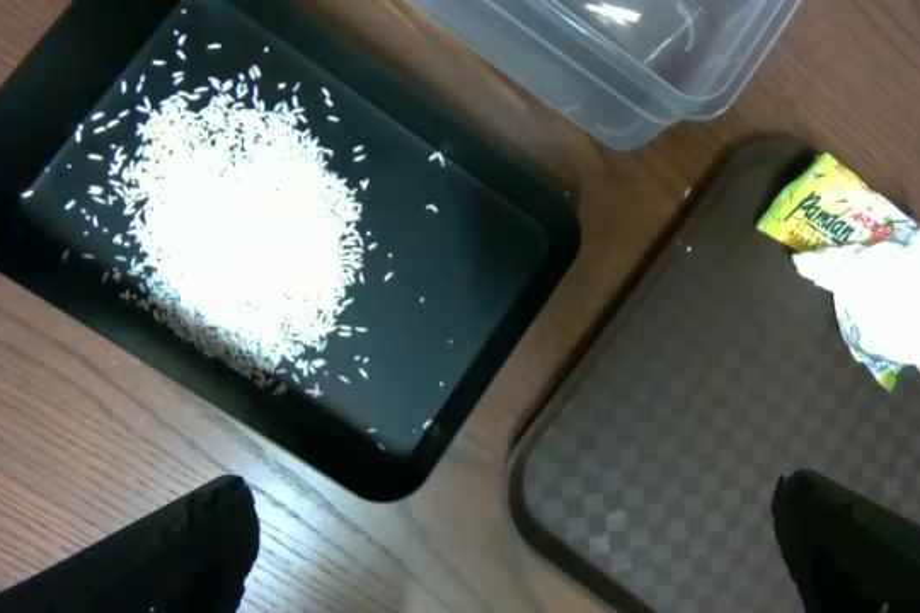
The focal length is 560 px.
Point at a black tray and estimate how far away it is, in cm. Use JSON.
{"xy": [479, 256], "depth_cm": 32.5}
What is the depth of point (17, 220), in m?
0.29
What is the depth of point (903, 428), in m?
0.36
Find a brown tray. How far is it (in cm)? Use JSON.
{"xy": [718, 397], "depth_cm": 34.0}
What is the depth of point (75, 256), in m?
0.29
